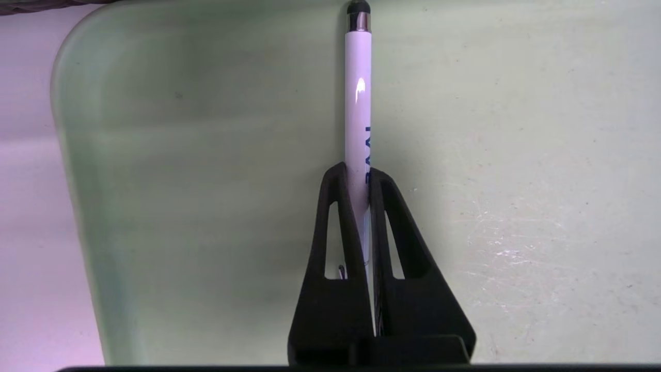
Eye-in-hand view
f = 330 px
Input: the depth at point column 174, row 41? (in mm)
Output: around 118 mm
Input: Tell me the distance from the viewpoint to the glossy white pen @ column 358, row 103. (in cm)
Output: around 11.6 cm
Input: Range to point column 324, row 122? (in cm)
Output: around 12.1 cm
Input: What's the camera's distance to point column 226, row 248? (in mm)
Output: around 132 mm
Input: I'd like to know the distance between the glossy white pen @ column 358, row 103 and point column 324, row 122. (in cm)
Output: around 1.4 cm
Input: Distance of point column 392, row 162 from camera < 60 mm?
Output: no
